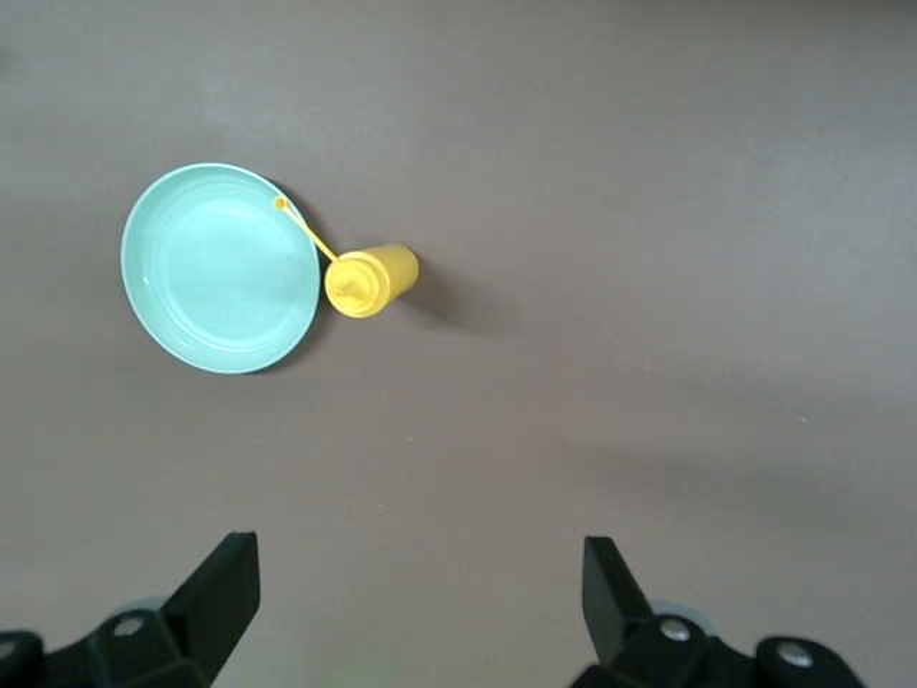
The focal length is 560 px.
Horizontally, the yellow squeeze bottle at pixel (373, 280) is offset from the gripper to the left.
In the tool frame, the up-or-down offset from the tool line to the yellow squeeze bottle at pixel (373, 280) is 79 mm up.
